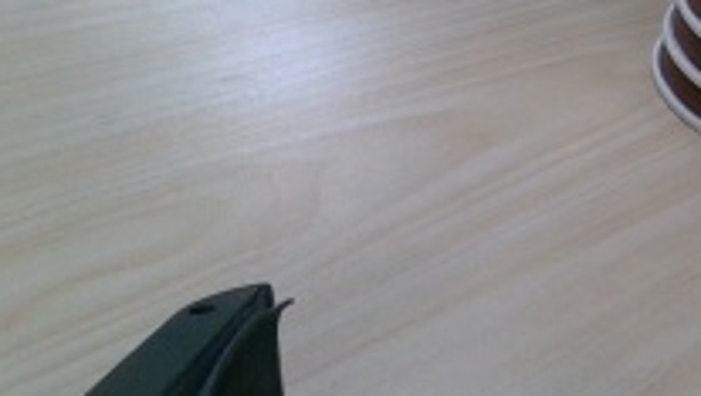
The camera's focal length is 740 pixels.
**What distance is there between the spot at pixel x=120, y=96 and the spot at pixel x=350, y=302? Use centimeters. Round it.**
Somewhere around 11 cm.

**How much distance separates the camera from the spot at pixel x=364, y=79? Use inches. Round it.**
10 in, roughly.

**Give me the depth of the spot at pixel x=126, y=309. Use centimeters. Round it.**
The camera is 19 cm from the spot at pixel x=126, y=309.

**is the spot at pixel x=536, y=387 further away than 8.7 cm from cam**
Yes

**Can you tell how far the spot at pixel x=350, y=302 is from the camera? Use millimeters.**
About 187 mm from the camera.

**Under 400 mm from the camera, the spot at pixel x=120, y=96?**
Yes

